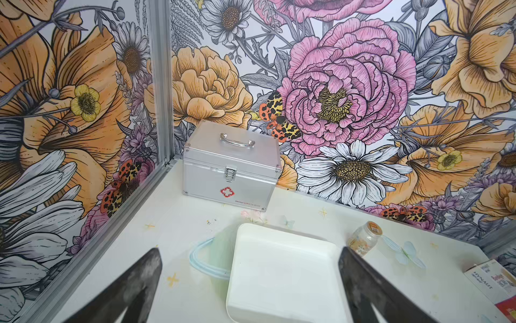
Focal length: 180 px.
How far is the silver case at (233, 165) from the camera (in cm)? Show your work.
Physical size ≈ 24.9 cm
Opposite edges: (183, 154), (279, 176)
Size in pixels = √((279 - 183)² + (176 - 154)²) = 98 px
Depth = focal length · physical size / size in pixels = 180 · 24.9 / 98 = 45.7 cm
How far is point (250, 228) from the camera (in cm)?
46.4
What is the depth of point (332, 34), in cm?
42.7
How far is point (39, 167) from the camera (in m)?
0.285
